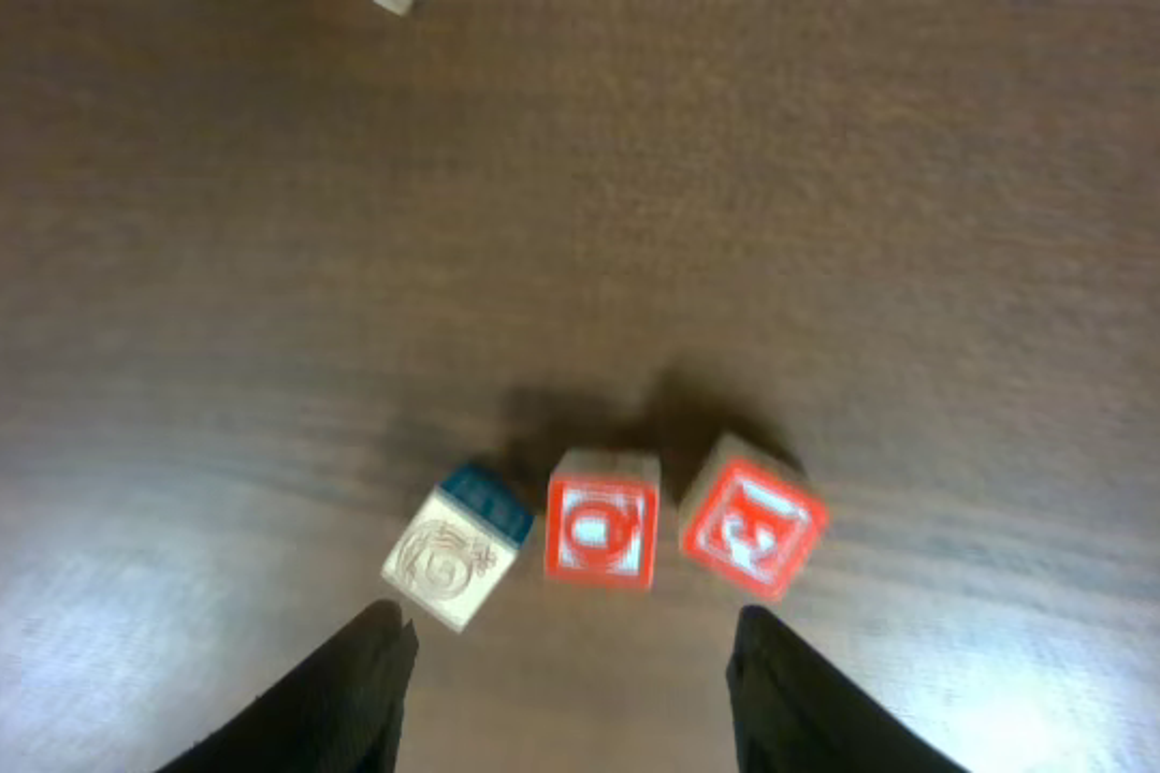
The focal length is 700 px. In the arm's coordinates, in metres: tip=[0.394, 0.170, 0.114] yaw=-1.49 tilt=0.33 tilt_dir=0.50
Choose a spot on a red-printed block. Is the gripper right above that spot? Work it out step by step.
Red-printed block: pixel (602, 492)
Where the gripper would land: (617, 467)
Error right in the image ≈ -0.003 m
Error up in the image ≈ -0.006 m
Image right, in the arm's axes = (cos(yaw), sin(yaw)) = (cos(-1.49), sin(-1.49)) = (0.081, -0.997)
Image up, in the arm's axes = (-sin(yaw), cos(yaw)) = (0.997, 0.081)
Move = error right · image right + error up · image up = -0.003 · (0.081, -0.997) + (-0.006) · (0.997, 0.081) = (-0.006, 0.003) m
Goal = tip + move = (0.394, 0.170) + (-0.006, 0.003) = (0.388, 0.173) m
Length of the move = √((-0.006)² + 0.003²) = 0.007 m
Lined up (within 0.02 m)? 0.007 < 0.02, so yes
